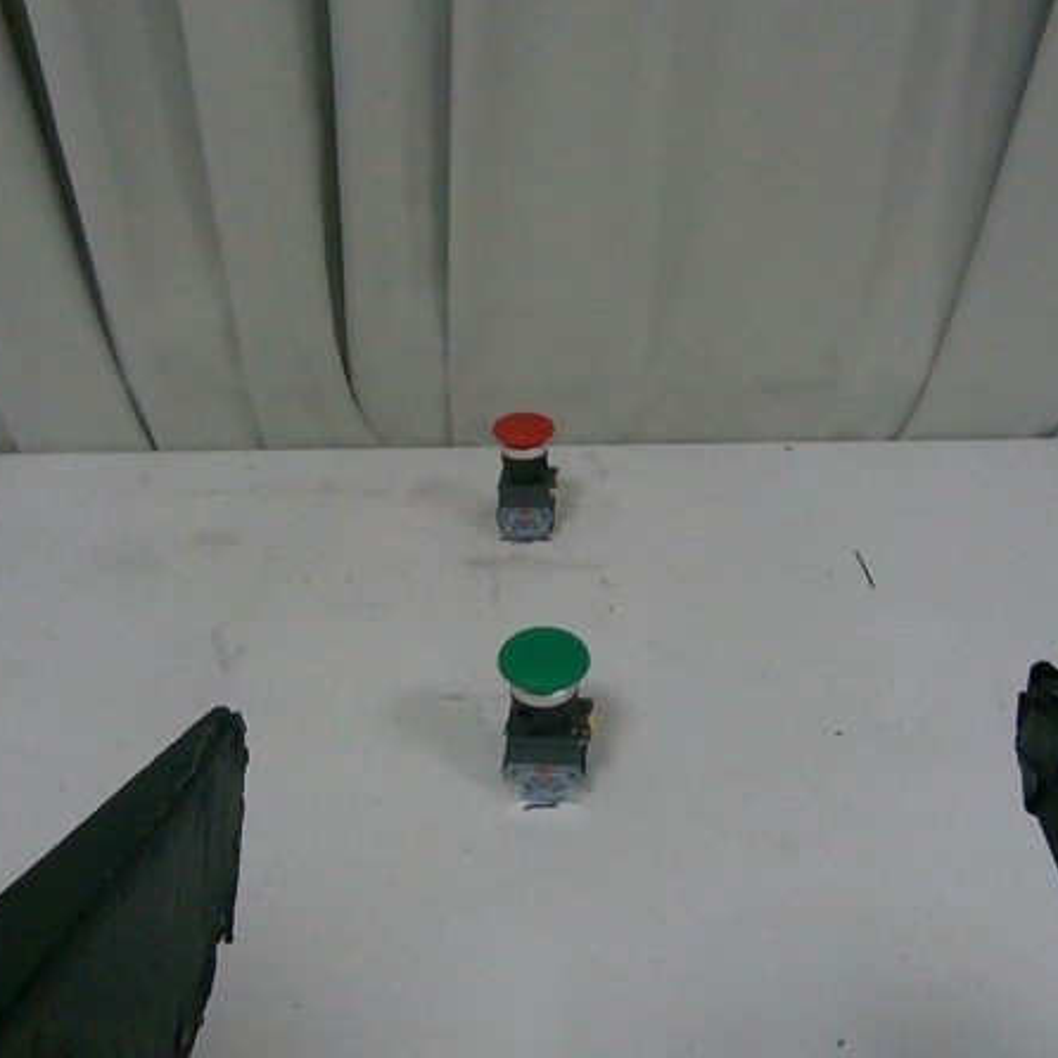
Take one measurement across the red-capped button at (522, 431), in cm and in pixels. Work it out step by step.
True size ≈ 3.5 cm
Edge pixels: (494, 431), (553, 431)
Size in pixels = 553 − 494 = 59 px
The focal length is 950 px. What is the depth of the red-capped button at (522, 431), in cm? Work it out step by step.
Distance = focal length × true size / size in pixels = 950 × 3.5 / 59 = 56.4 cm
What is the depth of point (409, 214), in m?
0.59
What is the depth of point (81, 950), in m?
0.07
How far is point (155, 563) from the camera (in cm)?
59.0
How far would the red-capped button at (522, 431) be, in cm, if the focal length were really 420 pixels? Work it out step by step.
Distance = focal length × true size / size in pixels = 420 × 3.5 / 59 = 24.9 cm
